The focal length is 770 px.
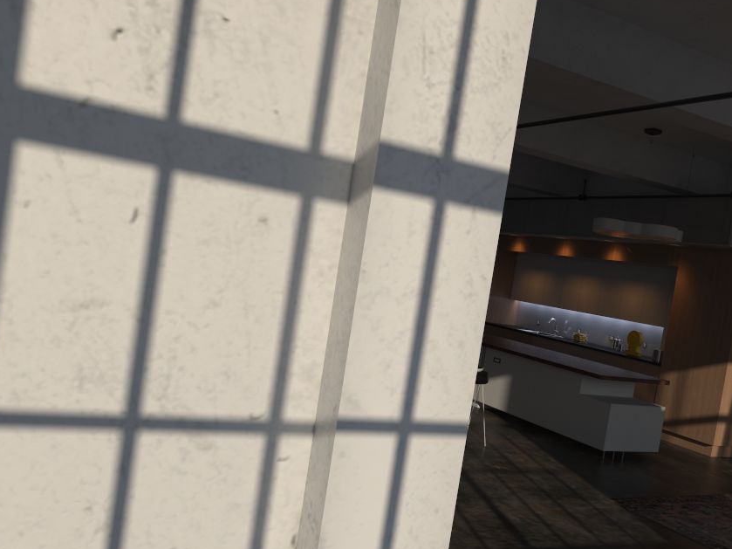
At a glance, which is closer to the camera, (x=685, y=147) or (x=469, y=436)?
(x=469, y=436)

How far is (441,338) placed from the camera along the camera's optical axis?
6.78ft

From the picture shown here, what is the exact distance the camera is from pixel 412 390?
2.04 m

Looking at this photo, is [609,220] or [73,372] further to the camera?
[609,220]

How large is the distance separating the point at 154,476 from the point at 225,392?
0.26m

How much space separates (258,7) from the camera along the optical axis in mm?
1920

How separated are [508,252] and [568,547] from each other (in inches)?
382

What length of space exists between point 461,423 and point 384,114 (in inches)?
33.8

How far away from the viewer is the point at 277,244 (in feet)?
6.52

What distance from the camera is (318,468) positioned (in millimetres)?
2013

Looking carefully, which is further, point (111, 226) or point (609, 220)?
point (609, 220)

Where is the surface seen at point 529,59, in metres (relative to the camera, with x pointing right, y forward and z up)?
(1.19, 5.67, 1.57)

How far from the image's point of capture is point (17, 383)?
175 centimetres

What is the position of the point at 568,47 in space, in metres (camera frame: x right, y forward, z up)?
(1.50, 5.75, 1.68)

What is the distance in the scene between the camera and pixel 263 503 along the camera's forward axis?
2.03 meters

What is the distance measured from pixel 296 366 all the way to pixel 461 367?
0.45 m

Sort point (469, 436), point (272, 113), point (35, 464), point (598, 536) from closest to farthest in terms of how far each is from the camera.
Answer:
point (35, 464)
point (272, 113)
point (598, 536)
point (469, 436)

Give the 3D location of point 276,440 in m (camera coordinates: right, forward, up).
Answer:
(-0.24, 2.03, -0.44)

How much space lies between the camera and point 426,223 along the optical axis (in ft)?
6.62

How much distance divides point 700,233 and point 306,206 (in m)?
8.95

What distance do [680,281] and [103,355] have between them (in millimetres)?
10040

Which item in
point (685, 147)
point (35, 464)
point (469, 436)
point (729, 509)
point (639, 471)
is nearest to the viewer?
point (35, 464)

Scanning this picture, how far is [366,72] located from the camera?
206cm
